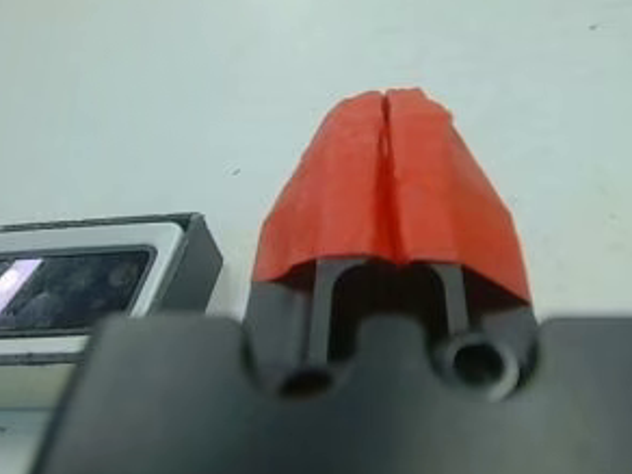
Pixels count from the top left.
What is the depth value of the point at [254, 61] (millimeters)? 287 millimeters
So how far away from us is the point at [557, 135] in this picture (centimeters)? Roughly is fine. 20 centimeters
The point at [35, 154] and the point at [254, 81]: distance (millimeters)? 93 millimeters
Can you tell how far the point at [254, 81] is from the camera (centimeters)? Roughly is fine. 28 centimeters
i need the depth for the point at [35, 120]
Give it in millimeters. 298 millimeters
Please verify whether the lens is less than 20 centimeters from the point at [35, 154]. no
